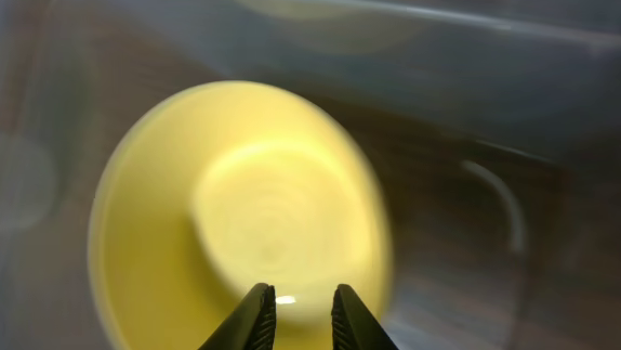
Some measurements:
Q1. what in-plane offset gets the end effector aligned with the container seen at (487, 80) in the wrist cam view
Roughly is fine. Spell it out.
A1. Right by seven centimetres / up by five centimetres.

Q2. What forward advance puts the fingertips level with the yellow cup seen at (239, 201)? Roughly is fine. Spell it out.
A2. Six centimetres.

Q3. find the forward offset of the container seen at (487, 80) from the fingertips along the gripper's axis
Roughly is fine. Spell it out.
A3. Seven centimetres.

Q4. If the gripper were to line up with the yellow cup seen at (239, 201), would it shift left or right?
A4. Left.

